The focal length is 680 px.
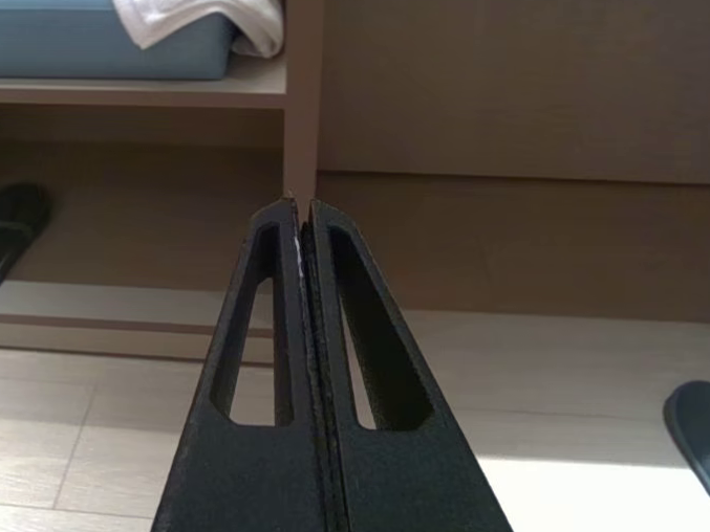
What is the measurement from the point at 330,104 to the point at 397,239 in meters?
0.29

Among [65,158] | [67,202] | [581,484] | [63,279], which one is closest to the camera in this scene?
[581,484]

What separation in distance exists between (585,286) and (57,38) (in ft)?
2.93

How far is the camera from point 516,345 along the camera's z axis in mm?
1070

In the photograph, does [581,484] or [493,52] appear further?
[493,52]

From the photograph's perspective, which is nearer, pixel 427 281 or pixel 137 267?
pixel 137 267

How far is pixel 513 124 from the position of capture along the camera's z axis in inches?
52.64

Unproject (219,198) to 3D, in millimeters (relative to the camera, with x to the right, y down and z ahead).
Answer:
(-239, -121, 1178)

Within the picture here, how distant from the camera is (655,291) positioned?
1187 millimetres

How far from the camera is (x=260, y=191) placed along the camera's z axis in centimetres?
119.5

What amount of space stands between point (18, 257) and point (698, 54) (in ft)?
3.93

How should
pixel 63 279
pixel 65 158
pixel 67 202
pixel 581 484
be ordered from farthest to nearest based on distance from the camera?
pixel 65 158
pixel 67 202
pixel 63 279
pixel 581 484

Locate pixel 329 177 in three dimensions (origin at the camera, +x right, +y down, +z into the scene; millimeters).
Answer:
(-53, -176, 1339)

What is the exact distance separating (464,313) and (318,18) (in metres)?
0.57

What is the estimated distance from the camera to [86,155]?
1.26 metres

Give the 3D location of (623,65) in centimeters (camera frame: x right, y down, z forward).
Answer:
(46.3, -35.6, 127.8)

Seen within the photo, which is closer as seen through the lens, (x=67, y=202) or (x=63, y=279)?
(x=63, y=279)

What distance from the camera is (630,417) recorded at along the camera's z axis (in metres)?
0.99

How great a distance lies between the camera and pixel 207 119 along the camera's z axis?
1270 millimetres

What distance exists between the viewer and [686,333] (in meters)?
1.12

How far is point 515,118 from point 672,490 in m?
0.70

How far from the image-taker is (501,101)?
51.59 inches

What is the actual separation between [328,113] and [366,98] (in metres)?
0.08
